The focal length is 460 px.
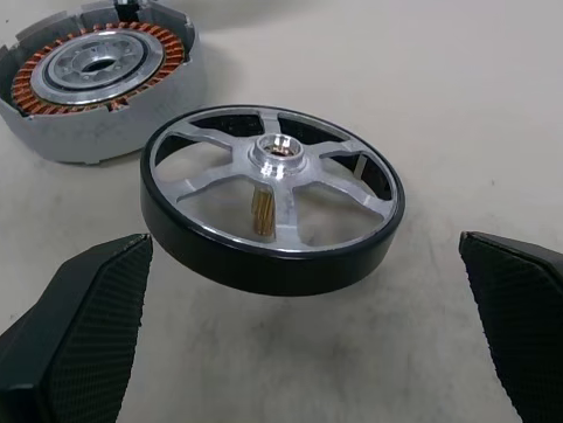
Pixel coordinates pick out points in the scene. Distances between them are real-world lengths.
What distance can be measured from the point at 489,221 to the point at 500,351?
0.258 feet

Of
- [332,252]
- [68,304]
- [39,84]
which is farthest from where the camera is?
[39,84]

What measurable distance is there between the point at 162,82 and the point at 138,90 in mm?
15

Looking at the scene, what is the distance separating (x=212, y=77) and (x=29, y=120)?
3.59 inches

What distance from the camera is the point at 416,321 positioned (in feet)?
0.45

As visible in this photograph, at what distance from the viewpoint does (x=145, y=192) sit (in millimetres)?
126

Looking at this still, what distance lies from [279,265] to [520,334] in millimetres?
53

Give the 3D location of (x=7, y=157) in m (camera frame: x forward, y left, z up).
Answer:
(0.199, 0.122, 0.024)

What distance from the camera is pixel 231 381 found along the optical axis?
0.13 meters

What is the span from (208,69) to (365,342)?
6.32 inches

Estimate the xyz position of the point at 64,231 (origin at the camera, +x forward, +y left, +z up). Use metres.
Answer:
(0.168, 0.081, -0.008)

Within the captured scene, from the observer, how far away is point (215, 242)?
0.370 ft

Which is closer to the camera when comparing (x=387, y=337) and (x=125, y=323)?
(x=125, y=323)

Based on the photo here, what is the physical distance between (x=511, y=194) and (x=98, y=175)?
15.6cm

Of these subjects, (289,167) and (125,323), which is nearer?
(125,323)

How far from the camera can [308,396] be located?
0.13 meters

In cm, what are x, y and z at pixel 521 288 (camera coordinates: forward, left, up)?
(8.2, -4.1, -1.3)

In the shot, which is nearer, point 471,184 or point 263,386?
point 263,386

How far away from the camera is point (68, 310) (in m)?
0.07

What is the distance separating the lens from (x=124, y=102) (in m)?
0.18

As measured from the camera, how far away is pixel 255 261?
11.4cm

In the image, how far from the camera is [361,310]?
0.463 feet

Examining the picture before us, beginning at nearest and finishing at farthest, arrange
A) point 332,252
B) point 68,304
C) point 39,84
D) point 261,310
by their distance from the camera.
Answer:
point 68,304 → point 332,252 → point 261,310 → point 39,84
